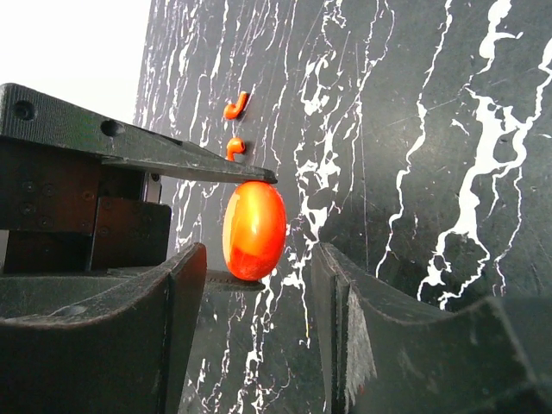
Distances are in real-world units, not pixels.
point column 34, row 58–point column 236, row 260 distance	27.2 inches
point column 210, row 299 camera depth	14.0 inches
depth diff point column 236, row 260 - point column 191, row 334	1.6 inches
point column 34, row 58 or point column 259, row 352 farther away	Point column 34, row 58
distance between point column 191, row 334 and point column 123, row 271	2.6 inches
